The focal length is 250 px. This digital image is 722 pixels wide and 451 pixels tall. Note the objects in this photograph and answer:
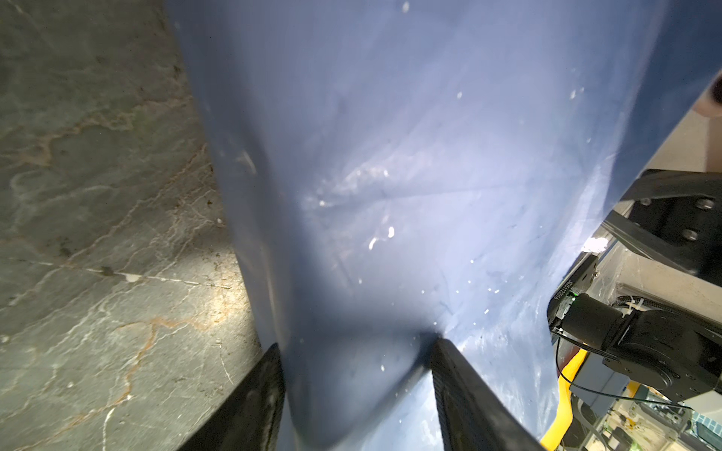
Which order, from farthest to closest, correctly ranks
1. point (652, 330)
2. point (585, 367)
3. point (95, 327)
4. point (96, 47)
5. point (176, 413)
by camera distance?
point (585, 367) > point (652, 330) > point (176, 413) > point (95, 327) > point (96, 47)

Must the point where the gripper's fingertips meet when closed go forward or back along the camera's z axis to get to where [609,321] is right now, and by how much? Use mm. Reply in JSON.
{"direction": "forward", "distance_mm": 251}

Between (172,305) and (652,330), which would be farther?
(652,330)

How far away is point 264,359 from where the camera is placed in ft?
0.266

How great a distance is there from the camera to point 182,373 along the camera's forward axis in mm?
118

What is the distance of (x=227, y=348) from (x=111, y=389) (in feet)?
0.142

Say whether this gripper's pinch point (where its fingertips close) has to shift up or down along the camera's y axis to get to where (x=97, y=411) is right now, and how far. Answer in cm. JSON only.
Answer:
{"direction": "down", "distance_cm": 2.5}

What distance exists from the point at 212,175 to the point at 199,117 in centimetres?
2.0

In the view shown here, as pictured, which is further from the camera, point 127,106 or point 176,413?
point 176,413

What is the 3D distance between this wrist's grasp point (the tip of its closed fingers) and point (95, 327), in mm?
101

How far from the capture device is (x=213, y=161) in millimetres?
94

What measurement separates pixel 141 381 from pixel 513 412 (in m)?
0.178

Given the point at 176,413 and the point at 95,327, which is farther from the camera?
the point at 176,413

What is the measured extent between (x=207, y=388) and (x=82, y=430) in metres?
0.044

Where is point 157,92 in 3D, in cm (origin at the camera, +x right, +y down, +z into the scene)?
(-6.8, -3.9, 8.4)

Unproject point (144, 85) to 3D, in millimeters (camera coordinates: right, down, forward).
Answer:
(-70, -40, 82)

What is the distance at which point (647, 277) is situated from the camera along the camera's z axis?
1.963ft

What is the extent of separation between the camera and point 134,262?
0.095 metres

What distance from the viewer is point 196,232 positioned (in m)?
0.103

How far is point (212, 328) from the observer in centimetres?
11.9

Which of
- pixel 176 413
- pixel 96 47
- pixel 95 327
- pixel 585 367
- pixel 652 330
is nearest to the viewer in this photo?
pixel 96 47

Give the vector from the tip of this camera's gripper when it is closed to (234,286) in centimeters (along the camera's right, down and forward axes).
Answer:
(-5.9, -2.0, 2.2)

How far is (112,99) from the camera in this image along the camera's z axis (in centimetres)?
7.9

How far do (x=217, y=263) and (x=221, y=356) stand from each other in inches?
1.92

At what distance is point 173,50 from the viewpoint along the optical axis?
0.083 m

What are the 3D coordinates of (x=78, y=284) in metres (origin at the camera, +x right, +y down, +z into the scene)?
(-0.099, 0.023, 0.089)
